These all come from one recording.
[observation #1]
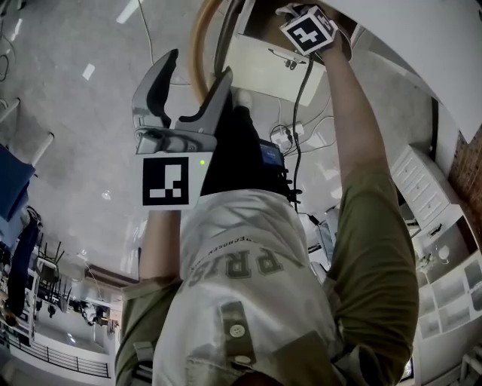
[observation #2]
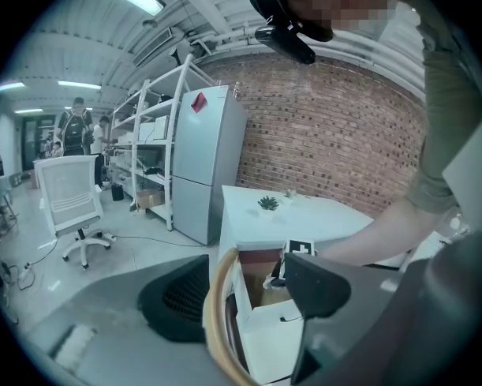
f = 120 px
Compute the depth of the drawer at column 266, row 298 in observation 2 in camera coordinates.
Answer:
0.339 metres or so.
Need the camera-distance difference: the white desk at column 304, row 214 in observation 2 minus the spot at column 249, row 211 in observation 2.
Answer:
0.073 metres farther.
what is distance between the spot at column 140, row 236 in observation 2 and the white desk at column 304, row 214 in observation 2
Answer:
Best guess: 1.491 metres.
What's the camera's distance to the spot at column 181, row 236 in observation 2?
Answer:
The depth is 1.183 metres.
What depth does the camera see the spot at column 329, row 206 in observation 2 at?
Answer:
0.776 metres, roughly.
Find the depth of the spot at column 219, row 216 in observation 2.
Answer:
1.209 metres from the camera.
